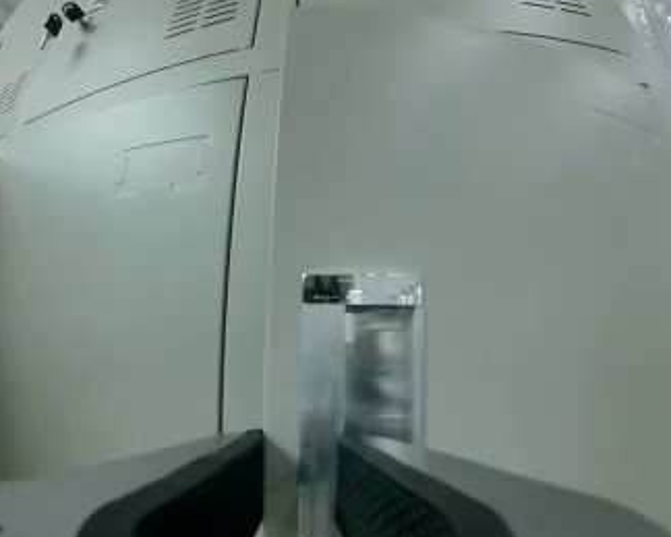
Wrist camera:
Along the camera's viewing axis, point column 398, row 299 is 0.13 m out.
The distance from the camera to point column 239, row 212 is 0.16 m.
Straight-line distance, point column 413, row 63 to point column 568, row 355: 0.17 m.
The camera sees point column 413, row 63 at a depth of 0.16 m.
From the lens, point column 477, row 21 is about 0.18 m away.
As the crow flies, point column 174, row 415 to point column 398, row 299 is 0.13 m.
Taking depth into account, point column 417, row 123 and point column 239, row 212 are 0.10 m apart.
